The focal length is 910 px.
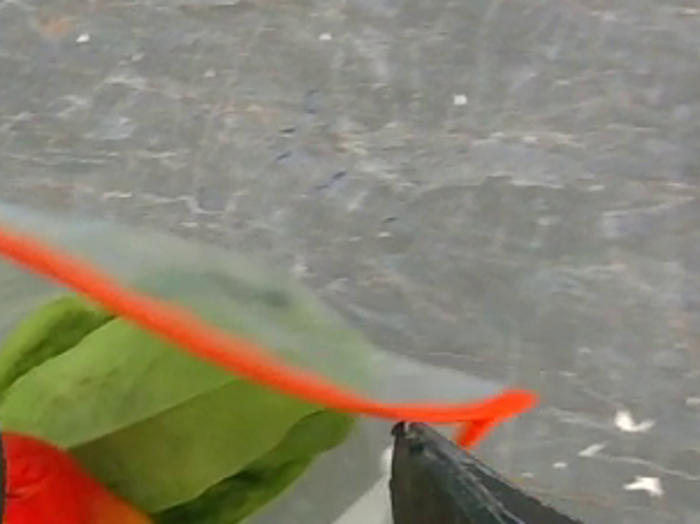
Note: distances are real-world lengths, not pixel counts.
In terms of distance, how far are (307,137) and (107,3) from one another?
13.5cm

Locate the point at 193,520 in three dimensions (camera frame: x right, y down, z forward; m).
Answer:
(-0.054, 0.089, 0.302)

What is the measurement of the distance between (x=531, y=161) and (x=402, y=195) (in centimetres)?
5.7

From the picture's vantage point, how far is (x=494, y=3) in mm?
448

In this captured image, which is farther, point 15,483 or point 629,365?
point 629,365

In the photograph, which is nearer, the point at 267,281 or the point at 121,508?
the point at 121,508

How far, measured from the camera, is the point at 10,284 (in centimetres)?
39.9

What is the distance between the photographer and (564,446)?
1.183ft

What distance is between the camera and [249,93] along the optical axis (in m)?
0.435

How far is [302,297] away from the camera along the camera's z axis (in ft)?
1.244

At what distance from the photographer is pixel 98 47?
0.451 metres

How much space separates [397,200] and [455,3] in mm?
107

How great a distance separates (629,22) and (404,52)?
0.328ft

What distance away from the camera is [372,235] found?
15.79 inches

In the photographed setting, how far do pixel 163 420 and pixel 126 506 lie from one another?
31 mm

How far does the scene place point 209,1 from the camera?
0.459 meters

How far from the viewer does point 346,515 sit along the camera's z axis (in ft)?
1.141

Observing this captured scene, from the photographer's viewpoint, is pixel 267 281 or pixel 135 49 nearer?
pixel 267 281

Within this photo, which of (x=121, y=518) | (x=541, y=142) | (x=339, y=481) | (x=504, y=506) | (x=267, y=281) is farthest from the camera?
(x=541, y=142)

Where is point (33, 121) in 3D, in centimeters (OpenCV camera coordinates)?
(-15.6, -7.0, 43.5)

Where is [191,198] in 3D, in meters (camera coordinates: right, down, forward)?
(-0.073, -0.029, 0.413)

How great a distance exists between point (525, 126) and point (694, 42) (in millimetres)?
83

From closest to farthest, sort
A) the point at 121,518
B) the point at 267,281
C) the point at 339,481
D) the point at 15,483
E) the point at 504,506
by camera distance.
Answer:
the point at 504,506 < the point at 15,483 < the point at 121,518 < the point at 339,481 < the point at 267,281
